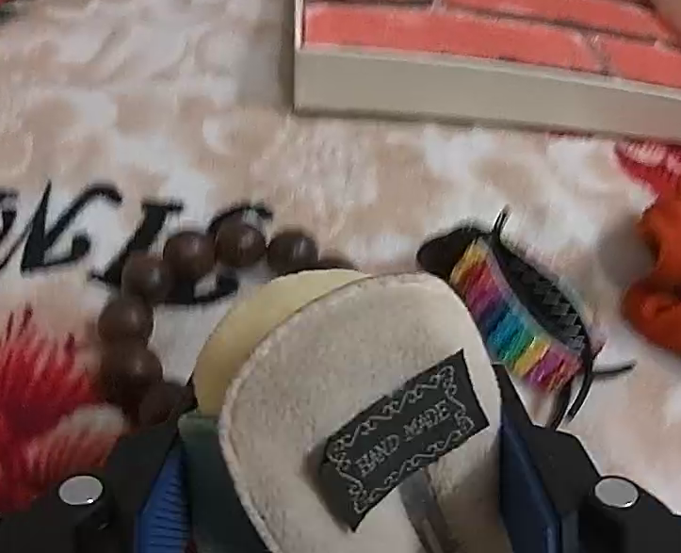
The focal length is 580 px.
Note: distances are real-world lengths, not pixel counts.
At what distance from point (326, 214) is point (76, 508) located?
0.18 metres

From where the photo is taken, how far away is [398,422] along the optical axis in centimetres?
9.1

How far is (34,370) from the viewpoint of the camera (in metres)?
0.17

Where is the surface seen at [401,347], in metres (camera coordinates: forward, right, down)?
(0.094, 0.010, 0.011)

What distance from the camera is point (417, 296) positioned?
97mm

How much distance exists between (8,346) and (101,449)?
54mm

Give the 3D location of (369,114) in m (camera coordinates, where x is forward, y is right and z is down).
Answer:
(0.283, 0.015, -0.081)

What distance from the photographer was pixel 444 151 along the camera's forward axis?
10.72 inches

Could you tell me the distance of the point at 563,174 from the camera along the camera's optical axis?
271mm

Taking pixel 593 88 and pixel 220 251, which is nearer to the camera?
pixel 220 251

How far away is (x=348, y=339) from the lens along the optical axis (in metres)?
0.09

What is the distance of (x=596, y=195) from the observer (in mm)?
263

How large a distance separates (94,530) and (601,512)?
0.07 m

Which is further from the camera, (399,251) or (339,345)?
(399,251)

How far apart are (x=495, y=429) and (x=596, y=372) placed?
117mm

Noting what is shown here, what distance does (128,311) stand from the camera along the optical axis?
0.598ft

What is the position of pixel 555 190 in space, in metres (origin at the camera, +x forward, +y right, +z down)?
(0.262, 0.102, -0.040)

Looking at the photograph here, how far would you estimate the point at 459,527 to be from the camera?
9.5 centimetres

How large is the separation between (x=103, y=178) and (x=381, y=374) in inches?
7.59

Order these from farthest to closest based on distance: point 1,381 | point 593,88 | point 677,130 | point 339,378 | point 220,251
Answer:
1. point 677,130
2. point 593,88
3. point 220,251
4. point 1,381
5. point 339,378

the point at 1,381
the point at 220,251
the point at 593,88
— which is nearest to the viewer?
the point at 1,381

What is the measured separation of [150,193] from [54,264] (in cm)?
5.3

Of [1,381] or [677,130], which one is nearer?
[1,381]
